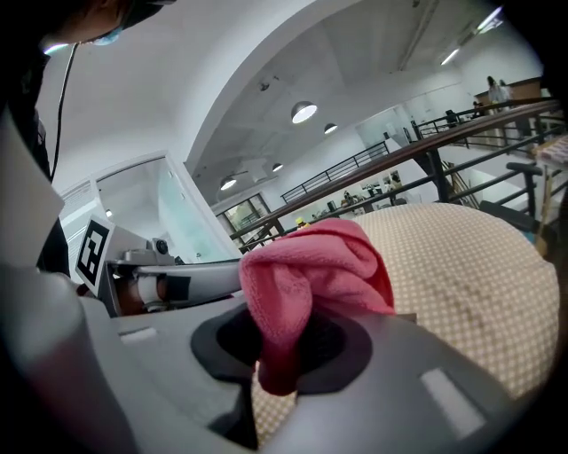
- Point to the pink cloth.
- (287, 310)
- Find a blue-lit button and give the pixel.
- blue-lit button not visible
